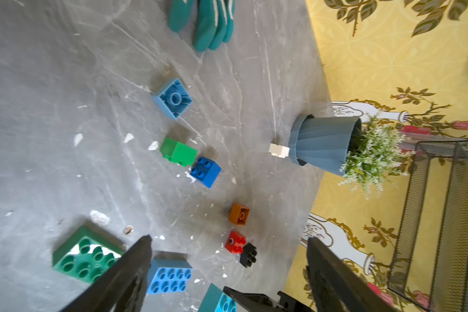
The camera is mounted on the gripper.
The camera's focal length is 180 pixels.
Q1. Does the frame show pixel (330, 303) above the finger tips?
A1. No.

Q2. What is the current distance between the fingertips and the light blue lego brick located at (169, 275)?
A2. 20.1 centimeters away.

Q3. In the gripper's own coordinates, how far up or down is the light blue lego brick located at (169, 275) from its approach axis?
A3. In the end effector's frame, the vertical correction needed to align with the light blue lego brick located at (169, 275) is 16.8 centimeters down.

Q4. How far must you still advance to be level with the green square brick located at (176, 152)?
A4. 12.0 centimeters along the approach axis.

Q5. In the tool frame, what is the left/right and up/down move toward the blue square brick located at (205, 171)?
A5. Aligning the claw with the blue square brick located at (205, 171) in the end effector's frame takes 2.7 centimeters left and 5.5 centimeters down.

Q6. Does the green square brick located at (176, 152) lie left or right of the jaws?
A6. It's left for the green square brick located at (176, 152).

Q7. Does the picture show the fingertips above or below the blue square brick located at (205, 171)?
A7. The fingertips appear below the blue square brick located at (205, 171) in the picture.

